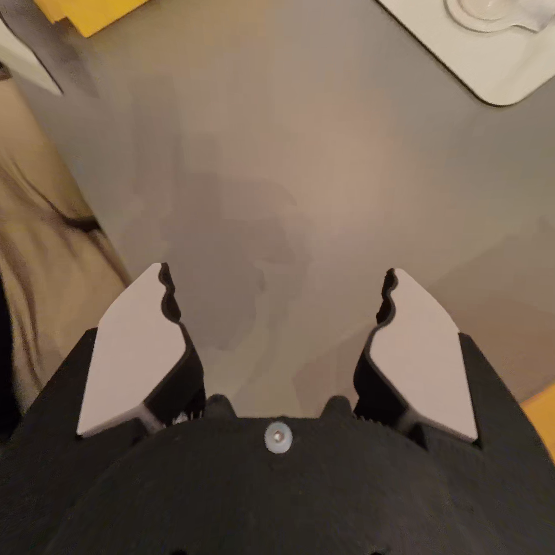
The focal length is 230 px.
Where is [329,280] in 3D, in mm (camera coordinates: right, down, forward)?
(51, 3, 230)

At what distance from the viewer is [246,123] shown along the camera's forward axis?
0.26 meters

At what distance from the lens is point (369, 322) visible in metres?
0.22

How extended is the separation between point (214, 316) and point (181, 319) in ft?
0.11

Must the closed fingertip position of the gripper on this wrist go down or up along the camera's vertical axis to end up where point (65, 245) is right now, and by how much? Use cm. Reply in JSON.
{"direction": "up", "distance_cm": 2.8}

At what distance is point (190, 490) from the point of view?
0.137 ft

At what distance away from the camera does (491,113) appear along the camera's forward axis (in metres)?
0.25

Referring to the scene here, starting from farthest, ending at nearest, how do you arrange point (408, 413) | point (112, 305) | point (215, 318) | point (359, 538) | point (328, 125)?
point (328, 125) > point (215, 318) > point (112, 305) > point (408, 413) > point (359, 538)

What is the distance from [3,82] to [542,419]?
27.26 inches

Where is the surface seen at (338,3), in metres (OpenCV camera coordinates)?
(0.073, -0.328, 0.278)

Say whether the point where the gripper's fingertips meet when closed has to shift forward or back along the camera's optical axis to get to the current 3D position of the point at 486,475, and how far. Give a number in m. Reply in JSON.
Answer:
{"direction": "back", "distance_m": 0.096}

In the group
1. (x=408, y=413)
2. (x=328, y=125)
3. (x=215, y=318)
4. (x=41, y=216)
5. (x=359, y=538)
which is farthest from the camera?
(x=41, y=216)

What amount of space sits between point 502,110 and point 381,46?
150 millimetres

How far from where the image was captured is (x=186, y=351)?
7.2 centimetres

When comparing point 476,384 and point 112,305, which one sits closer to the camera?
point 476,384

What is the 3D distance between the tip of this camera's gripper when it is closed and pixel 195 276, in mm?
126

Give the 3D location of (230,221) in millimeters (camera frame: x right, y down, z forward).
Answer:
(-49, -59, 244)

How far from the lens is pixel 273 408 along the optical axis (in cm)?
21.3

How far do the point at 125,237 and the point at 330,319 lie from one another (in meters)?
0.23

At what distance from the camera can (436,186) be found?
0.24 m

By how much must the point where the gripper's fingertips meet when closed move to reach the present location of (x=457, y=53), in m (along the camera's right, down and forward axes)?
(0.198, -0.236, 0.113)

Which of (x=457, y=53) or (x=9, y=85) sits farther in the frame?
(x=9, y=85)

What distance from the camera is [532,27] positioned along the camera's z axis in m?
0.25

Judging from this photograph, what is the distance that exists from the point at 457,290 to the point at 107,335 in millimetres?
270

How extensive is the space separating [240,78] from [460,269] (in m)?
0.32

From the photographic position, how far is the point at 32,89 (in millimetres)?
279

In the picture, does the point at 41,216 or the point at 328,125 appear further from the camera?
the point at 41,216
